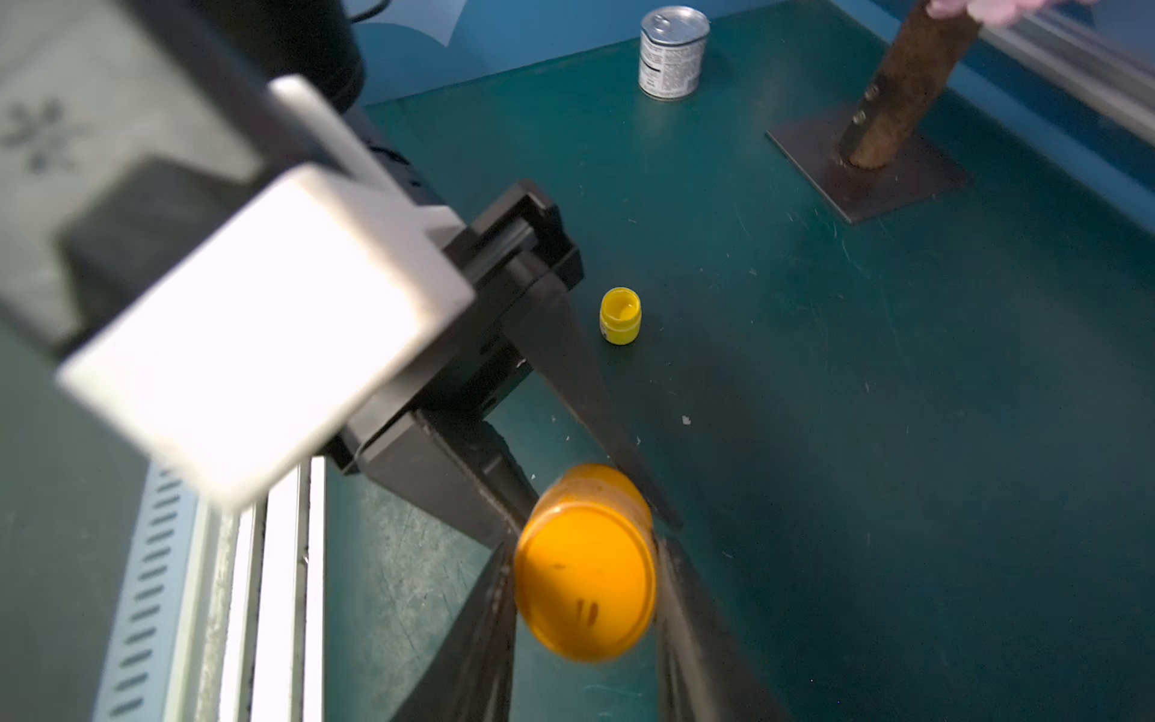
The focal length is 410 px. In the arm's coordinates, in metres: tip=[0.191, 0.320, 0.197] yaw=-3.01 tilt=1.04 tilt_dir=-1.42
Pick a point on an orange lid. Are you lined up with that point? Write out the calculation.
Orange lid: at (588, 566)
Spot straight below the gripper: (581, 570)
Gap right in the picture ≈ 0.002 m
Gap up in the picture ≈ 0.000 m
Picture right, in the arm's axes = (cos(yaw), sin(yaw)) = (cos(-3.01), sin(-3.01)) = (-0.991, -0.131)
Picture up, in the arm's axes = (-sin(yaw), cos(yaw)) = (0.131, -0.991)
Move = gap right · picture right + gap up · picture up = 0.002 · (-0.991, -0.131) + 0.000 · (0.131, -0.991) = (-0.002, 0.000) m
New position = tip + move = (0.191, 0.320) + (-0.002, 0.000) = (0.189, 0.320) m
Distance to move = √((-0.002)² + 0.000²) = 0.002 m
Lined up (within 0.02 m)? 0.002 < 0.02, so yes
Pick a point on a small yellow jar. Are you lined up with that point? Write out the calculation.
Small yellow jar: at (619, 315)
Spot straight below the gripper: (581, 570)
Gap right in the picture ≈ 0.025 m
Gap up in the picture ≈ 0.180 m
Picture right, in the arm's axes = (cos(yaw), sin(yaw)) = (cos(-3.01), sin(-3.01)) = (-0.991, -0.131)
Picture up, in the arm's axes = (-sin(yaw), cos(yaw)) = (0.131, -0.991)
Move = gap right · picture right + gap up · picture up = 0.025 · (-0.991, -0.131) + 0.180 · (0.131, -0.991) = (-0.001, -0.182) m
New position = tip + move = (0.191, 0.320) + (-0.001, -0.182) = (0.190, 0.138) m
Distance to move = √((-0.001)² + (-0.182)²) = 0.182 m
Lined up (within 0.02 m)? 0.182 ≥ 0.02, so no
